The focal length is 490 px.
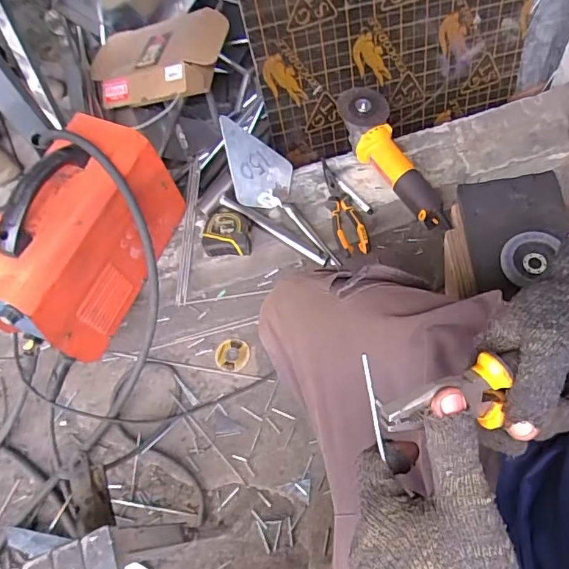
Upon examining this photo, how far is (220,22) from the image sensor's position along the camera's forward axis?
50.82 inches

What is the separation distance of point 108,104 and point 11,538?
98.2 cm

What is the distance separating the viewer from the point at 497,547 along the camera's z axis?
242mm

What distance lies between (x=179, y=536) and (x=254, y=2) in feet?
2.572

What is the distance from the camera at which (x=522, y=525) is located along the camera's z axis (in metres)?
0.341

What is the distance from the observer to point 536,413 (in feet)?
0.905

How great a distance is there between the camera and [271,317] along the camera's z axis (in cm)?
59.4

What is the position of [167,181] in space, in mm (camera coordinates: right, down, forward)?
(-188, -170, 848)

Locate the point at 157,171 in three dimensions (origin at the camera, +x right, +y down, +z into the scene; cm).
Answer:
(-19.7, -18.0, 81.9)

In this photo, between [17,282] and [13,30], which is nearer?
[17,282]

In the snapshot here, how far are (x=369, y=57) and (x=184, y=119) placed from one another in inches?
27.43

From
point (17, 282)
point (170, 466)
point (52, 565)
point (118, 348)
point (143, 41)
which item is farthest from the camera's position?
point (143, 41)

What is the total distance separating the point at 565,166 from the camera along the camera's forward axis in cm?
93.8

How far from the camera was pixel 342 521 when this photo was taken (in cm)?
44.8

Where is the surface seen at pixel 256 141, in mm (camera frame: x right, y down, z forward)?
(-46, -259, 908)

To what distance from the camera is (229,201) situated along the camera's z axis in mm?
914

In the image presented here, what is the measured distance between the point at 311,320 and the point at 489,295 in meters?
0.197

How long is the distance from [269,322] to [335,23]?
576 millimetres

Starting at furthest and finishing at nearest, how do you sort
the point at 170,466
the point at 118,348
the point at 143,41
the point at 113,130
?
the point at 143,41 → the point at 118,348 → the point at 170,466 → the point at 113,130

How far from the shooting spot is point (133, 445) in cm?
86.2

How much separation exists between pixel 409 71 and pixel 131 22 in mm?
905

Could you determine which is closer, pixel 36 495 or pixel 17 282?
pixel 17 282
